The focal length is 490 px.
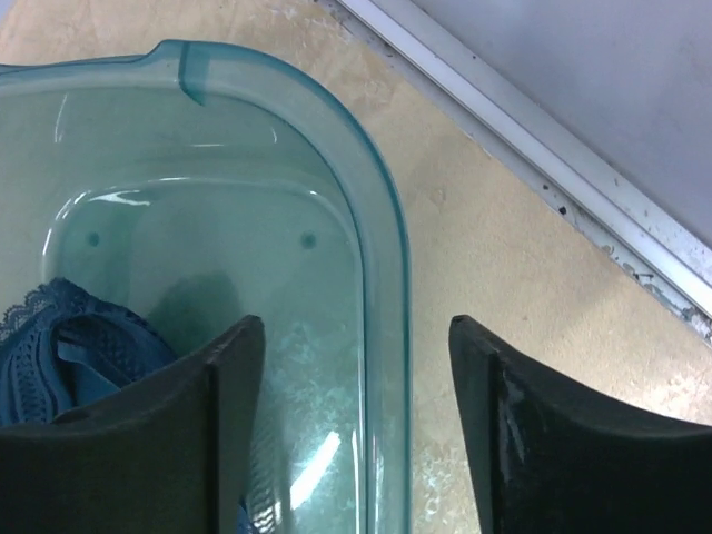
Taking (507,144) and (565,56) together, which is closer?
(565,56)

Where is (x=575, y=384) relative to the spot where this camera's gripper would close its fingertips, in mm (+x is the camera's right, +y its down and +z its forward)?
(41, 4, -61)

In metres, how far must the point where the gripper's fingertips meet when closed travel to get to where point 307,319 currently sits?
0.100

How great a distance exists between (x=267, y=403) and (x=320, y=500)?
5.7 cm

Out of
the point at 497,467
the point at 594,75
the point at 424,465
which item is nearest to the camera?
the point at 497,467

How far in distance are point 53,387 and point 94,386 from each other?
0.024 m

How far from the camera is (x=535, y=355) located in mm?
220

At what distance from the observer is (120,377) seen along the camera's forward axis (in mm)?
201

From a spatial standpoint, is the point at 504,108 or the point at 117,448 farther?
the point at 504,108

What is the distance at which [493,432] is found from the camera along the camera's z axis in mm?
101

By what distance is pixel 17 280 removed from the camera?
0.291 metres

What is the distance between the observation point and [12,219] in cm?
29.1

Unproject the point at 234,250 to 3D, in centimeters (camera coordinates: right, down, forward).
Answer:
(-6.4, -0.8, 25.4)

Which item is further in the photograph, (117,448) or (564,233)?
(564,233)

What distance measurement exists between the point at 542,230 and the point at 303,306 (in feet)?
0.394

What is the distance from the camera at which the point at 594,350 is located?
0.698 ft

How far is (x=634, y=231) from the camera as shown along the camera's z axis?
0.211m

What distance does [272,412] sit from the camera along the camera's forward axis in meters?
0.251

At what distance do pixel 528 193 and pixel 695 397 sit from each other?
0.113m

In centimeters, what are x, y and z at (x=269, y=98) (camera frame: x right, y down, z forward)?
(-2.8, -5.4, 15.7)

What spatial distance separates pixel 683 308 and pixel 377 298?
0.145 m

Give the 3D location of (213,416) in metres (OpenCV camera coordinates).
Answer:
(-0.029, 0.030, 0.098)

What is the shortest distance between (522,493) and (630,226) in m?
0.168

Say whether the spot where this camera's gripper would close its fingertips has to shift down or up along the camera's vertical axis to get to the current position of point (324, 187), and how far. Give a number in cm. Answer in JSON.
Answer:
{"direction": "up", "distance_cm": 5.7}

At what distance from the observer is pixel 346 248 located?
0.783ft

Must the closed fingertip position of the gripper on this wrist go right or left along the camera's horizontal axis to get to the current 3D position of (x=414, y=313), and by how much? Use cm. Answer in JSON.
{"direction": "right", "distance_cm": 2.8}

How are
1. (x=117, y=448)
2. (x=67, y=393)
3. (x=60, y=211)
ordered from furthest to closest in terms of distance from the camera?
(x=60, y=211) → (x=67, y=393) → (x=117, y=448)
